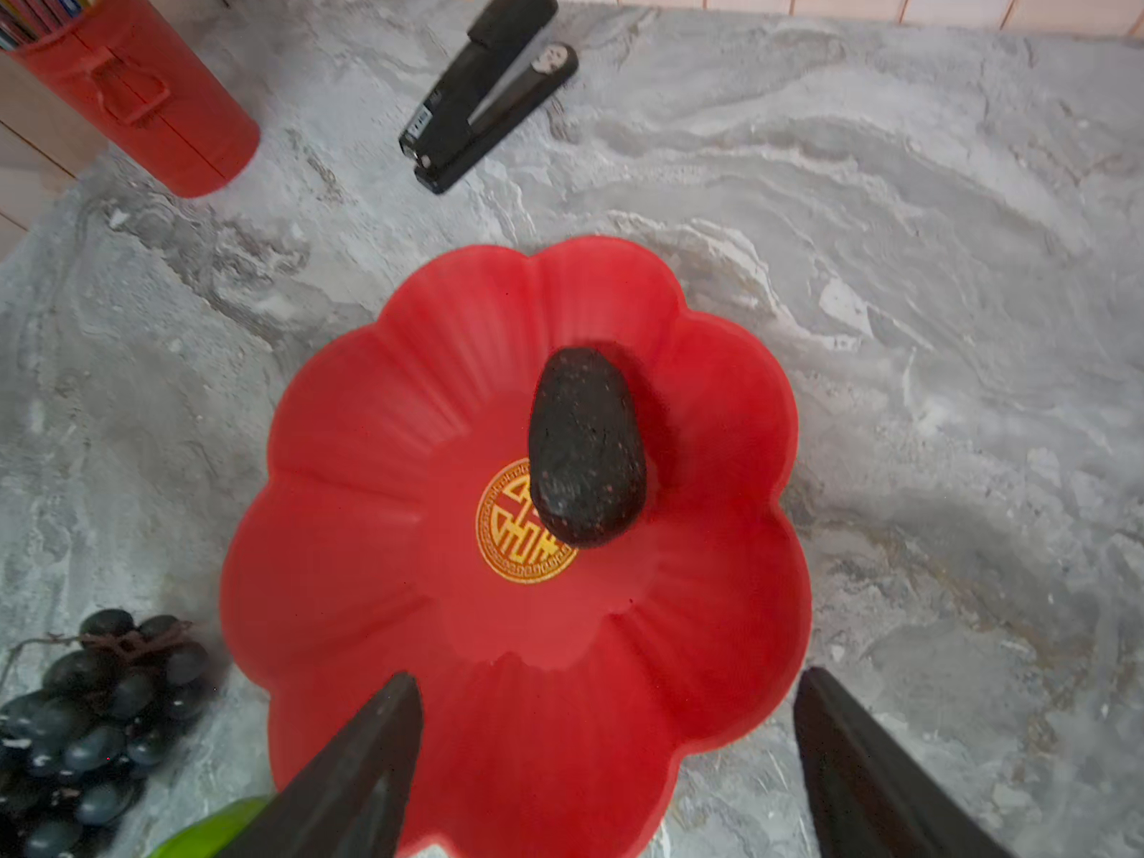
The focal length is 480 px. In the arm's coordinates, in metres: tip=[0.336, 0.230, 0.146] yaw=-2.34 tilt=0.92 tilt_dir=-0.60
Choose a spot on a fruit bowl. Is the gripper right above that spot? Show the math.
Fruit bowl: pixel (599, 662)
Where the gripper would land: (657, 677)
Error right in the picture ≈ -0.027 m
Error up in the picture ≈ 0.005 m
Picture right, in the arm's axes = (cos(yaw), sin(yaw)) = (cos(-2.34), sin(-2.34)) = (-0.696, -0.718)
Picture up, in the arm's axes = (-sin(yaw), cos(yaw)) = (0.718, -0.696)
Move = error right × picture right + error up × picture up = -0.027 × (-0.696, -0.718) + 0.005 × (0.718, -0.696) = (0.022, 0.016) m
New position = tip + move = (0.336, 0.230) + (0.022, 0.016) = (0.358, 0.246) m
Length of the move = √(0.022² + 0.016²) = 0.027 m
Lined up (within 0.02 m)? 0.027 ≥ 0.02, so no
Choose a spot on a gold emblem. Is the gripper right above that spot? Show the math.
Gold emblem: pixel (522, 551)
Where the gripper would land: (657, 677)
Error right in the picture ≈ -0.066 m
Error up in the picture ≈ 0.053 m
Picture right, in the arm's axes = (cos(yaw), sin(yaw)) = (cos(-2.34), sin(-2.34)) = (-0.696, -0.718)
Picture up, in the arm's axes = (-sin(yaw), cos(yaw)) = (0.718, -0.696)
Move = error right × picture right + error up × picture up = -0.066 × (-0.696, -0.718) + 0.053 × (0.718, -0.696) = (0.084, 0.011) m
New position = tip + move = (0.336, 0.230) + (0.084, 0.011) = (0.420, 0.241) m
Length of the move = √(0.084² + 0.011²) = 0.085 m
Lined up (within 0.02 m)? 0.085 ≥ 0.02, so no
